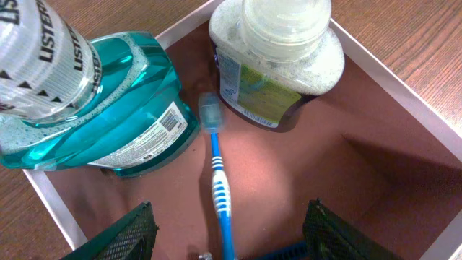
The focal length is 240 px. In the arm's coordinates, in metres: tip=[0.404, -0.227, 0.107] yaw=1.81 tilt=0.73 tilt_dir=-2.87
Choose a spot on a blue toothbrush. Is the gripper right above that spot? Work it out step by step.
Blue toothbrush: at (218, 173)
Going straight down, the gripper lands at: (233, 204)
Error right in the picture ≈ -0.013 m
Error up in the picture ≈ 0.026 m
Picture right, in the arm's axes = (cos(yaw), sin(yaw)) = (cos(1.81), sin(1.81)) = (-0.237, 0.972)
Picture up, in the arm's axes = (-sin(yaw), cos(yaw)) = (-0.972, -0.237)
Move = error right × picture right + error up × picture up = -0.013 × (-0.237, 0.972) + 0.026 × (-0.972, -0.237) = (-0.022, -0.019) m
Target = tip + move = (0.404, -0.227) + (-0.022, -0.019) = (0.382, -0.246) m
Distance to move = √((-0.022)² + (-0.019)²) = 0.029 m
Lined up (within 0.02 m)? 0.029 ≥ 0.02, so no
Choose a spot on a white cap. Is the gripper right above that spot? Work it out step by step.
White cap: at (286, 27)
Going straight down, the gripper lands at: (233, 204)
Error right in the picture ≈ 0.024 m
Error up in the picture ≈ 0.078 m
Picture right, in the arm's axes = (cos(yaw), sin(yaw)) = (cos(1.81), sin(1.81)) = (-0.237, 0.972)
Picture up, in the arm's axes = (-sin(yaw), cos(yaw)) = (-0.972, -0.237)
Move = error right × picture right + error up × picture up = 0.024 × (-0.237, 0.972) + 0.078 × (-0.972, -0.237) = (-0.082, 0.005) m
Target = tip + move = (0.404, -0.227) + (-0.082, 0.005) = (0.322, -0.222) m
Distance to move = √((-0.082)² + 0.005²) = 0.082 m
Lined up (within 0.02 m)? 0.082 ≥ 0.02, so no
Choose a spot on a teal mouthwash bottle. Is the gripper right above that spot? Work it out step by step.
Teal mouthwash bottle: at (123, 108)
Going straight down, the gripper lands at: (233, 204)
Error right in the picture ≈ -0.043 m
Error up in the picture ≈ 0.040 m
Picture right, in the arm's axes = (cos(yaw), sin(yaw)) = (cos(1.81), sin(1.81)) = (-0.237, 0.972)
Picture up, in the arm's axes = (-sin(yaw), cos(yaw)) = (-0.972, -0.237)
Move = error right × picture right + error up × picture up = -0.043 × (-0.237, 0.972) + 0.040 × (-0.972, -0.237) = (-0.029, -0.051) m
Target = tip + move = (0.404, -0.227) + (-0.029, -0.051) = (0.375, -0.278) m
Distance to move = √((-0.029)² + (-0.051)²) = 0.059 m
Lined up (within 0.02 m)? 0.059 ≥ 0.02, so no
